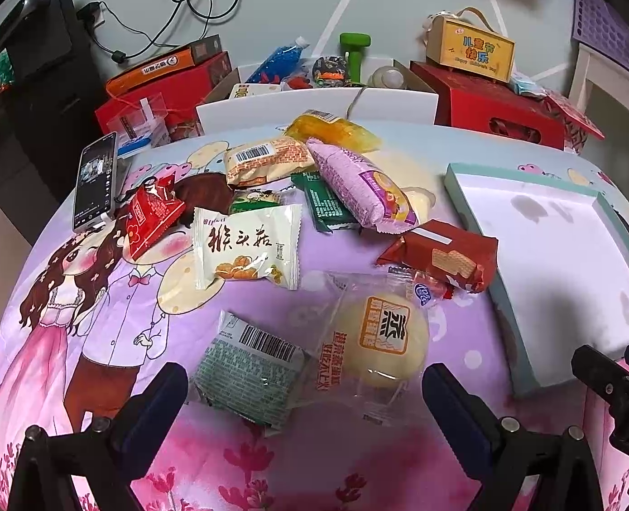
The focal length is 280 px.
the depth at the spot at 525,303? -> 182 millimeters.
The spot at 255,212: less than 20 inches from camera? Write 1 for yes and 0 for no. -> 1
